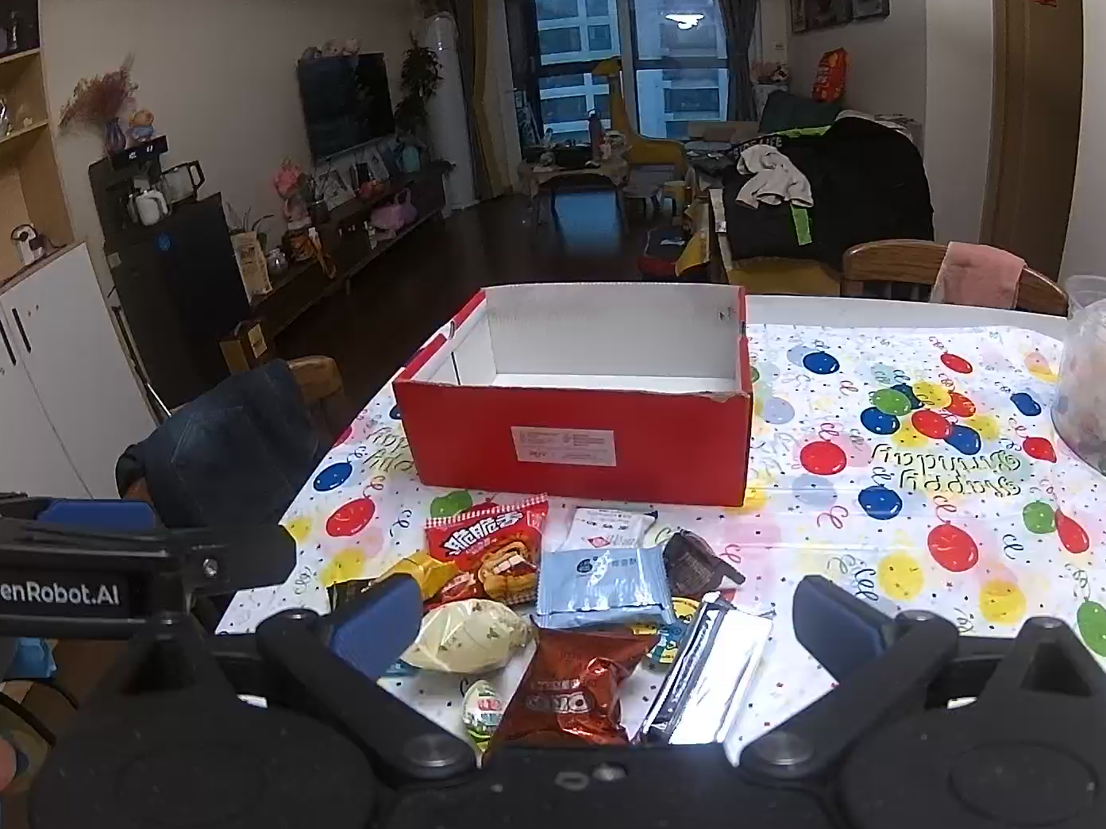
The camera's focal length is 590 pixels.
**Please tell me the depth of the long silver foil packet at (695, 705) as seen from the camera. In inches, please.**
Around 11.9 inches.

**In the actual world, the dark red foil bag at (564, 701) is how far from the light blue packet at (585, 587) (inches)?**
Around 3.8 inches.

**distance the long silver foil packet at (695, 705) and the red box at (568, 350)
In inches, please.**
Around 17.0 inches.

